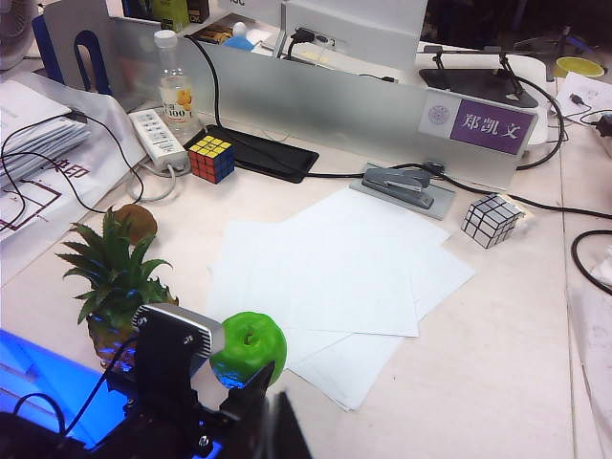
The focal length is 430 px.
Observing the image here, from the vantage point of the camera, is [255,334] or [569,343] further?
[569,343]

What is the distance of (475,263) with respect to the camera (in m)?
0.702

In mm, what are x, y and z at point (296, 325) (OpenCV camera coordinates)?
(-20, 134, 599)

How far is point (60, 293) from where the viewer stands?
0.622 meters

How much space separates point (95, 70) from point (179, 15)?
30.1 cm

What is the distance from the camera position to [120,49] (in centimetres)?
97.1

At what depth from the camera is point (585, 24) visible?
3005 mm

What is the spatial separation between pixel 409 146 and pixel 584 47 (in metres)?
2.844

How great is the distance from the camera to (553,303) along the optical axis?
0.650m

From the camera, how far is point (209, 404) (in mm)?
515

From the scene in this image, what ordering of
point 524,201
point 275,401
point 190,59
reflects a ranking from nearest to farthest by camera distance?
point 275,401 → point 524,201 → point 190,59

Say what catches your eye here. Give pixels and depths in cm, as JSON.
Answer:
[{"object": "pineapple", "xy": [115, 277], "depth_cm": 41.2}, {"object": "apple", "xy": [250, 347], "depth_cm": 43.2}, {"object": "silver cube", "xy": [491, 220], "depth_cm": 69.9}, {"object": "grey stapler", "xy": [401, 185], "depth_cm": 79.6}, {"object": "paper sheets", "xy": [354, 267], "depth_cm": 68.2}]

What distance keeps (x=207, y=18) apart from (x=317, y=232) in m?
0.823

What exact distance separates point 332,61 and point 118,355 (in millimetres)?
771

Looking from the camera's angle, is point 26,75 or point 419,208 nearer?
point 419,208

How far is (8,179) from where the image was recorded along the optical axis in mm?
725

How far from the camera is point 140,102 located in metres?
1.020

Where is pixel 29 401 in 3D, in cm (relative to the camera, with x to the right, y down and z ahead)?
(-33.5, 20.5, 51.5)
